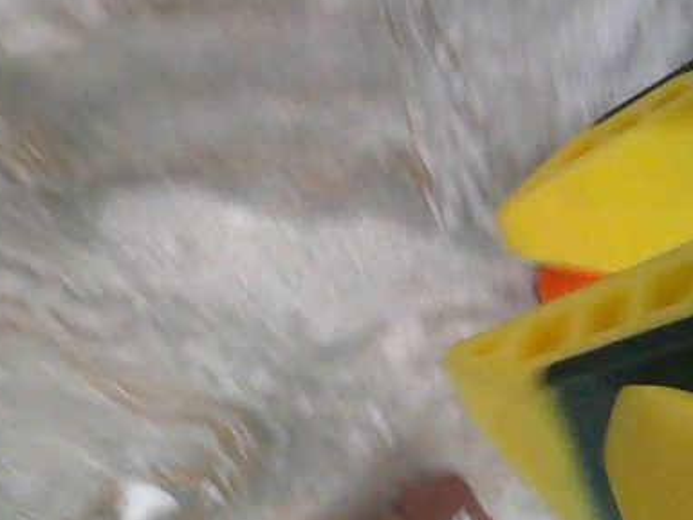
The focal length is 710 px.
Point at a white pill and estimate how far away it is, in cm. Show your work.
Position in the image: (145, 508)
Opposite edges: (117, 516), (164, 488)
Apparent span = √((164 − 117)² + (516 − 488)²) = 55 px
True span ≈ 2.0 cm
Depth = focal length × true span / apparent span = 710 × 2.0 / 55 = 25.8 cm
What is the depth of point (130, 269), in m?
0.317
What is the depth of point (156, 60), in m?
0.363
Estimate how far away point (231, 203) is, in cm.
33.8
